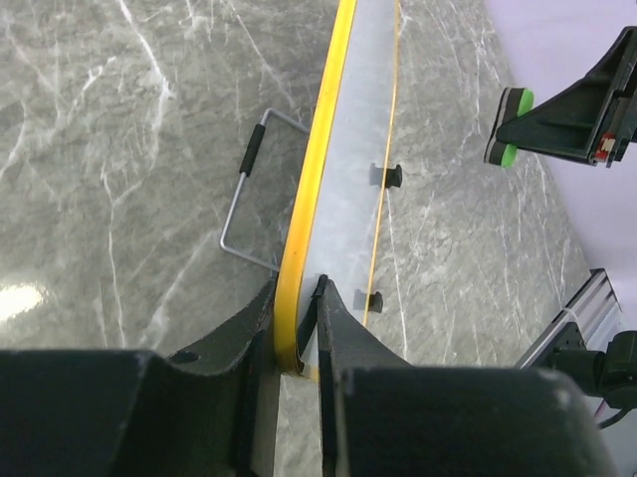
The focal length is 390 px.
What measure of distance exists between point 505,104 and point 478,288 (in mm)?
253

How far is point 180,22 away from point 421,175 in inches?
12.64

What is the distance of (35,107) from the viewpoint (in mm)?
279

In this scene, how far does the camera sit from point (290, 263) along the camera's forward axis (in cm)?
11.4

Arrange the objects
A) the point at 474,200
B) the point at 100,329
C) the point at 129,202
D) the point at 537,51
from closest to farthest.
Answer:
the point at 100,329 → the point at 129,202 → the point at 474,200 → the point at 537,51

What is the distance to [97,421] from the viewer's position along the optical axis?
0.03m

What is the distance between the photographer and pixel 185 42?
0.35 m

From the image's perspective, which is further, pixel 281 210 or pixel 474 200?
pixel 474 200

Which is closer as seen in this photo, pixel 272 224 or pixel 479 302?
pixel 272 224

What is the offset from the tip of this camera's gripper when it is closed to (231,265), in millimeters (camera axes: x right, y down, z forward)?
(-68, 4, 188)

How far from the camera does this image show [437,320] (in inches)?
18.29

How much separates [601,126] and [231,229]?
31.8cm

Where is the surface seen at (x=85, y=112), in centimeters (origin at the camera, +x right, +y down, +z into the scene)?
(-17.8, -9.9, 29.6)

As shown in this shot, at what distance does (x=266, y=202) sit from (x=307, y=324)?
10.12 inches

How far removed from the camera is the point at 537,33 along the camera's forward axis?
27.50 inches

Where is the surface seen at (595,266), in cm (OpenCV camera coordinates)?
(54.6, 5.1, 75.5)

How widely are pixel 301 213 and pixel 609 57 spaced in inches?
13.07

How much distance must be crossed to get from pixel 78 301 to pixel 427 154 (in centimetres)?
43.0

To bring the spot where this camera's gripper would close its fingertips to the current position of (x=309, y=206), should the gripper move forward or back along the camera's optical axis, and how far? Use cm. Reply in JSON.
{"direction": "back", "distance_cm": 2.9}

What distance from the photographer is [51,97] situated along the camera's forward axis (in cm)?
28.6

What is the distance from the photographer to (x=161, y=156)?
322 millimetres

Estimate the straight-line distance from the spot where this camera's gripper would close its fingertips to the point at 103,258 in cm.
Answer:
20.3

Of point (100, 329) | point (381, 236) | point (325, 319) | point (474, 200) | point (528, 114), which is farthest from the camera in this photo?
point (474, 200)

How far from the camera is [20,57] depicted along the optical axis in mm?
280

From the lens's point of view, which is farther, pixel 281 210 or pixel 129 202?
pixel 281 210

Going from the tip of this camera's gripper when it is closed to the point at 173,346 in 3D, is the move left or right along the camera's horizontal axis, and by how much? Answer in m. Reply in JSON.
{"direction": "left", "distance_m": 0.105}

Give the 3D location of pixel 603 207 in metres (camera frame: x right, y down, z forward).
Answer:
(0.529, -0.063, 0.711)
